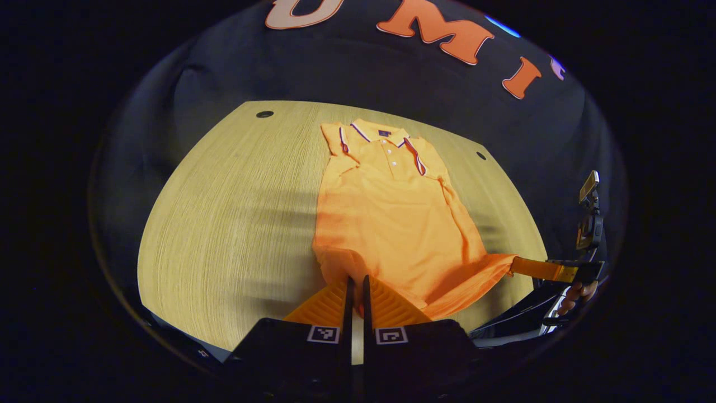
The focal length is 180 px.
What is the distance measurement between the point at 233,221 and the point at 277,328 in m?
0.230

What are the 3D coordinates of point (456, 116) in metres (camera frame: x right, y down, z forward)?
(0.385, -0.399, 0.546)

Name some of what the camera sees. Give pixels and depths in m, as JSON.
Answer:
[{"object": "orange polo shirt", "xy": [391, 224], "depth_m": 0.291}]

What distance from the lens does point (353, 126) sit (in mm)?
457

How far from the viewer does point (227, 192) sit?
0.253 metres

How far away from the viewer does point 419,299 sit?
0.691ft

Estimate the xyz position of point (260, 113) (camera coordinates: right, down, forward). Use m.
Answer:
(-0.307, -0.331, 0.432)

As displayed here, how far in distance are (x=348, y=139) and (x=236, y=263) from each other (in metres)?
0.368

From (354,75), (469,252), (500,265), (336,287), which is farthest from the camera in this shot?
(354,75)

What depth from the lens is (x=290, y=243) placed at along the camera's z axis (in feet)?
0.769

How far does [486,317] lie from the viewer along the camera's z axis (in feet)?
0.667

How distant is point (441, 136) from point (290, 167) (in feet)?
1.842

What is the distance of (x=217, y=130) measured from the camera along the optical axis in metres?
0.346

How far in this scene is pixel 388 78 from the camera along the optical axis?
0.450 meters

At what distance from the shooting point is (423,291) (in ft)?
0.745

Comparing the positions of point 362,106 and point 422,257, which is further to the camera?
point 362,106

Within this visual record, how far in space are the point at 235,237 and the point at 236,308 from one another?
0.119 meters
